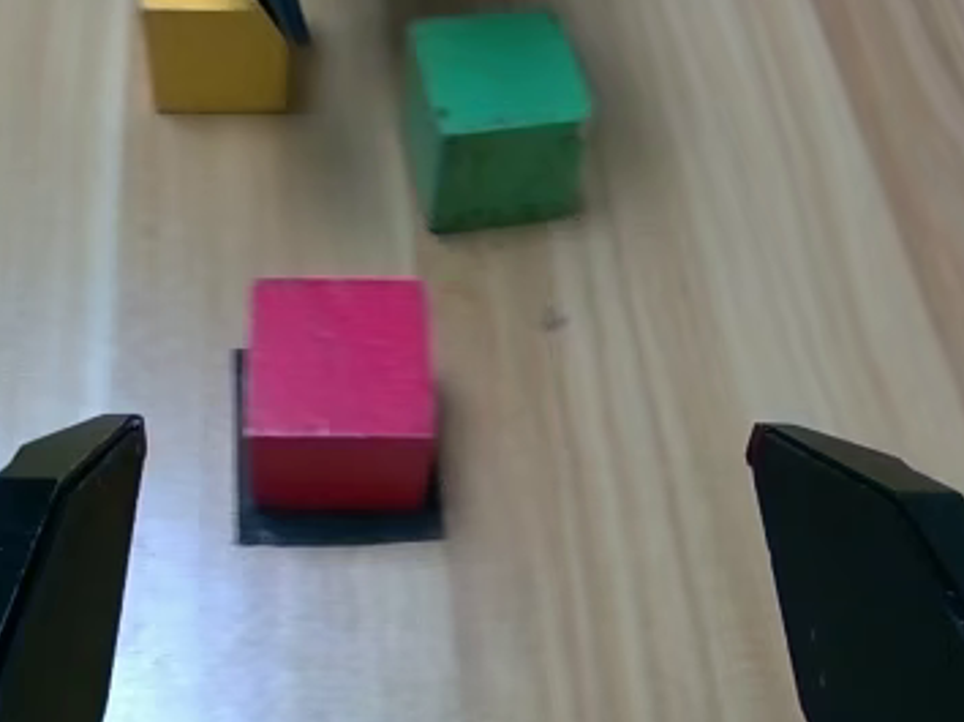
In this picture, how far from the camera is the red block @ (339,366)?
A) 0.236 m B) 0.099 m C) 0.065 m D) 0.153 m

A

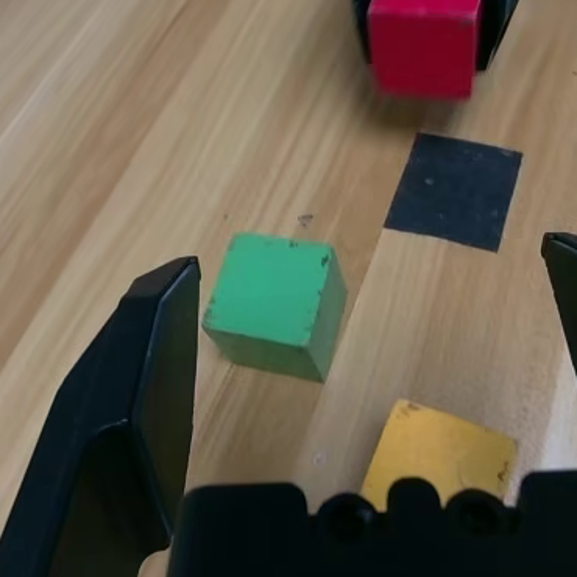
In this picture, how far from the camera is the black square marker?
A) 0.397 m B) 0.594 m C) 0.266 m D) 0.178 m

C

